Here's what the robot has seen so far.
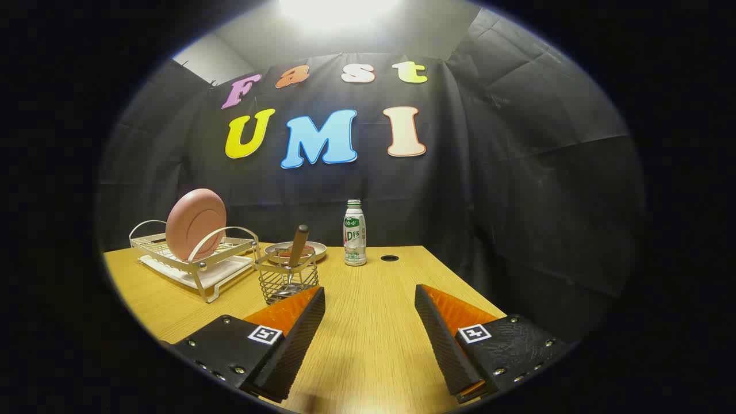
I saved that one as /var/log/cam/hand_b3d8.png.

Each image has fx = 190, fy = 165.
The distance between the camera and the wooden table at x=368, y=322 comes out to 9 inches.
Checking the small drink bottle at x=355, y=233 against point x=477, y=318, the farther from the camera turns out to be the small drink bottle at x=355, y=233.
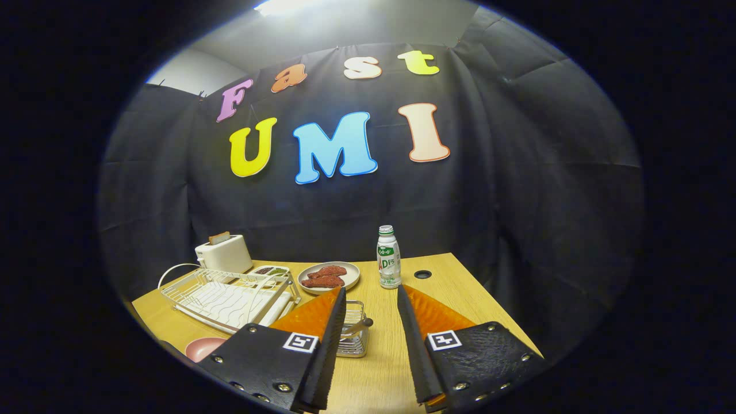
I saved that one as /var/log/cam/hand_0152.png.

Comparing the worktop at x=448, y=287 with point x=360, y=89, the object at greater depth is point x=360, y=89.
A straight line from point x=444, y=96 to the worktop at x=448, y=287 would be 34 inches long.
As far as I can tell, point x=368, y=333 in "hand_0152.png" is 12 inches from the camera.
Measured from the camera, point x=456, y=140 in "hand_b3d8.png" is 29 inches away.
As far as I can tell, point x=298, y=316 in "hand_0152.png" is 4 inches from the camera.
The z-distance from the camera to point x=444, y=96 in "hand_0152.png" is 25 inches.
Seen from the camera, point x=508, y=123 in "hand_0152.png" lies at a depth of 20 inches.
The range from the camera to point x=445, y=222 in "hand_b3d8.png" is 30 inches.
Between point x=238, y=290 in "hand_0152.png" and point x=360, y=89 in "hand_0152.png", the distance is 40 inches.
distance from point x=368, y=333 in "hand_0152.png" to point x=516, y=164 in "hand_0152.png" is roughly 30 inches
